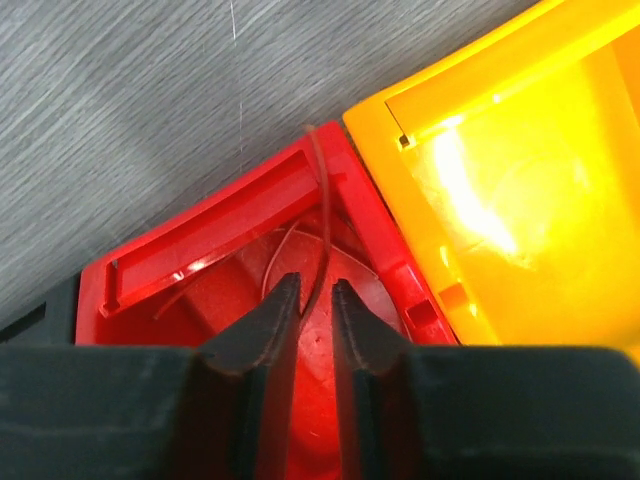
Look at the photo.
Depth of point (438, 157) from the viewer?
[a] 371 mm [b] 79 mm [c] 37 mm [d] 172 mm
Answer: d
the depth at point (546, 80)?
[a] 699 mm [b] 78 mm [c] 162 mm [d] 336 mm
Answer: c
I need the actual distance from point (67, 45) to point (438, 157), not the on-screen one.
[a] 165 mm [b] 358 mm [c] 777 mm [d] 1687 mm
Answer: a
